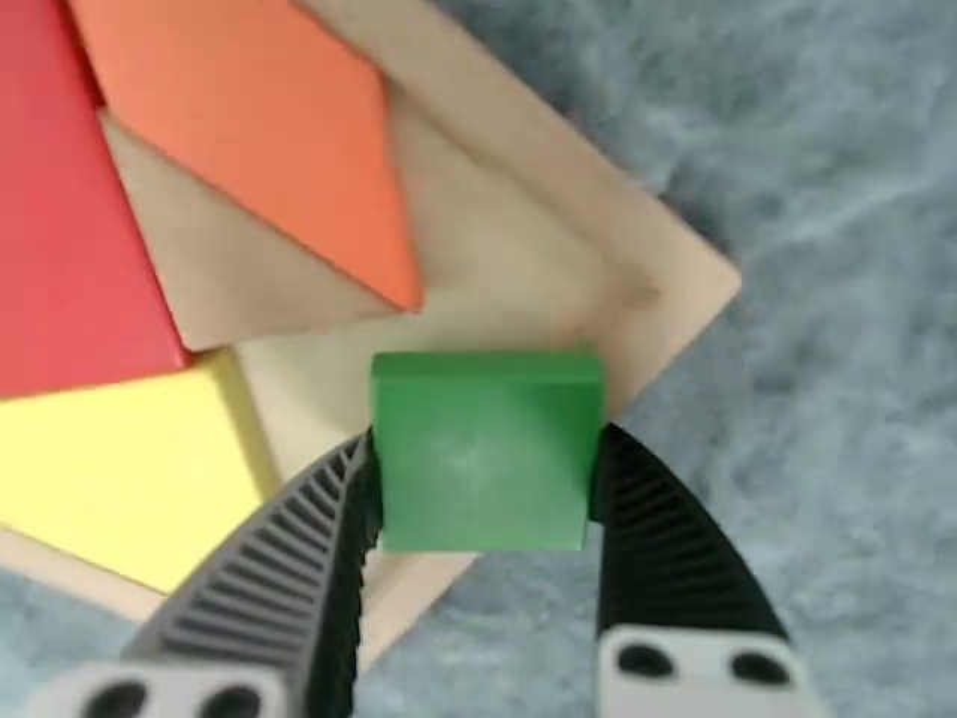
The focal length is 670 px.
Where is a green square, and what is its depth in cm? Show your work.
Location: (483, 449)
Edges: (376, 452), (596, 450)
Apparent span = √((596 − 376)² + (452 − 450)²) = 220 px
Physical span ≈ 3.7 cm
Depth = focal length × physical span / apparent span = 670 × 3.7 / 220 = 11.3 cm
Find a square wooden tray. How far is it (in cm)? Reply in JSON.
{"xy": [658, 283], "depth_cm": 11.1}
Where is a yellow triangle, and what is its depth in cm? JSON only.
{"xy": [136, 462], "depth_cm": 12.3}
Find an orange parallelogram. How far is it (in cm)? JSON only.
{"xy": [269, 136], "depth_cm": 9.7}
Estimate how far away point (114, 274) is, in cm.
10.5
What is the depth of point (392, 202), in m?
0.103
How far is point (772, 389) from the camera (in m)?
0.129
